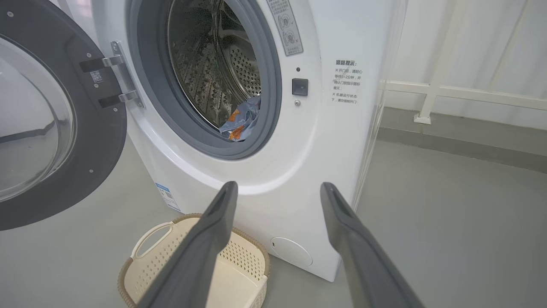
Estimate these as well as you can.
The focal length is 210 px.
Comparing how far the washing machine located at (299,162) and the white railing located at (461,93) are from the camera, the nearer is the washing machine.
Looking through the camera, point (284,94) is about thirty centimetres away.
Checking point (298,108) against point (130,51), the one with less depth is point (298,108).
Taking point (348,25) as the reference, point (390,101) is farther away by eighty-eight centimetres.
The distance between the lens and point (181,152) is fifty-two centimetres.
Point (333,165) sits thirty-one centimetres from the camera.
